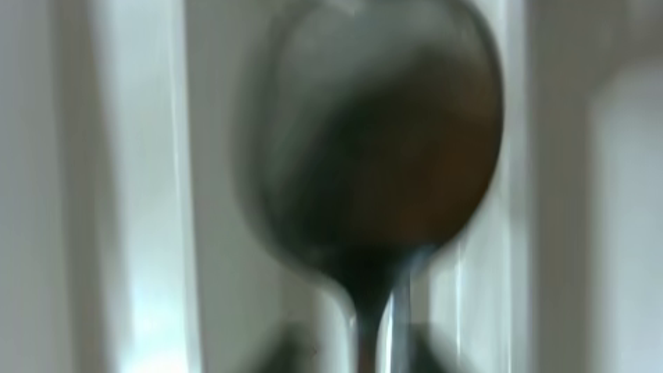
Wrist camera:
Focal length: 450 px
Going by depth from the camera, is pixel (106, 203) the nearer one relative to pixel (252, 227)? (yes/no)
Answer: no
If I'm looking through this camera, how far away is pixel (116, 160)? Roughly is fine.
Answer: 8 in
How far away does pixel (141, 127) sit from the point where this was shot? Roughly is fine.
Answer: 8 in
Guess how far pixel (117, 13) is from the lens. Roughly is fine.
Answer: 8 in
How far off is pixel (11, 241) from whoever took this picture? Roughly is fine.
Answer: 7 in
Between pixel (252, 227) and pixel (106, 203), what's the distance? Roughly is fine.
Answer: 3 in
I'm checking: pixel (653, 217) further than 2.6 in from the camera? (yes/no)
Answer: yes
